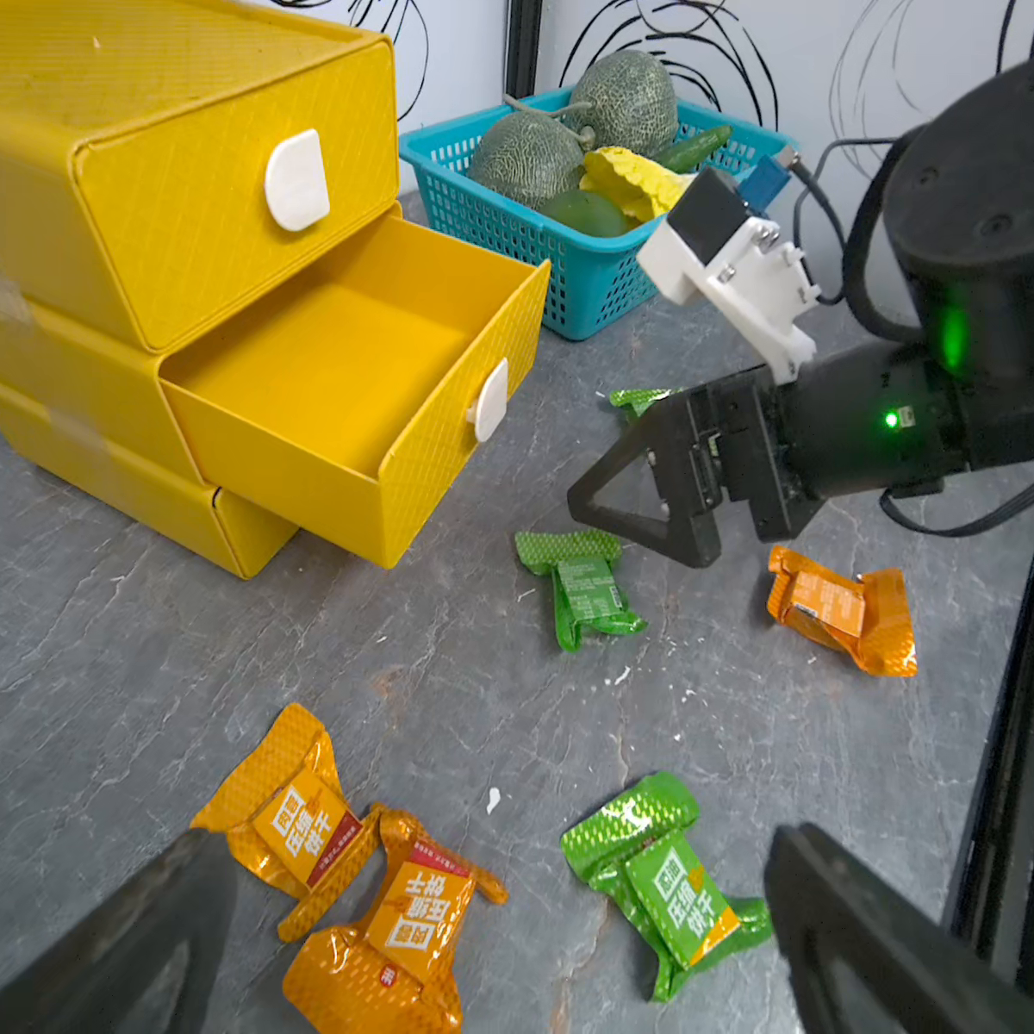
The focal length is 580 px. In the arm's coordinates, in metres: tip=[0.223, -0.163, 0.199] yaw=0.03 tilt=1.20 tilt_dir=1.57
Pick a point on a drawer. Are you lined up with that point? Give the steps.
Drawer: pixel (321, 396)
Where the gripper would land, going straight down: (467, 986)
Offset right in the picture ≈ -0.093 m
Offset up in the picture ≈ 0.252 m
Picture right, in the arm's axes = (cos(yaw), sin(yaw)) = (cos(0.03), sin(0.03)) = (1.000, 0.030)
Picture up, in the arm's axes = (-sin(yaw), cos(yaw)) = (-0.030, 1.000)
Move = offset right · picture right + offset up · picture up = -0.093 · (1.000, 0.030) + 0.252 · (-0.030, 1.000) = (-0.101, 0.249) m
New position = tip + move = (0.223, -0.163) + (-0.101, 0.249) = (0.122, 0.086) m
Length of the move = √((-0.101)² + 0.249²) = 0.269 m
Lined up (within 0.02 m)? 0.269 ≥ 0.02, so no
